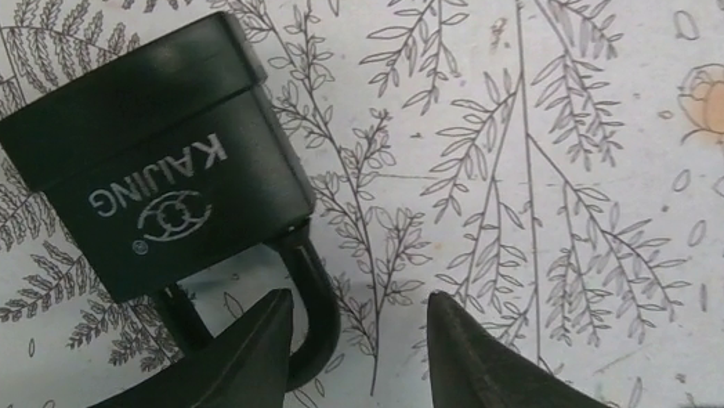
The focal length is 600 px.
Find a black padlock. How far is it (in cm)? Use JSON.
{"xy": [152, 150], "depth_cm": 12.3}
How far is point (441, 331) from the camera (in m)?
0.117
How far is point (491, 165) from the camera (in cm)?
15.4
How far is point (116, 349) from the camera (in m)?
0.160
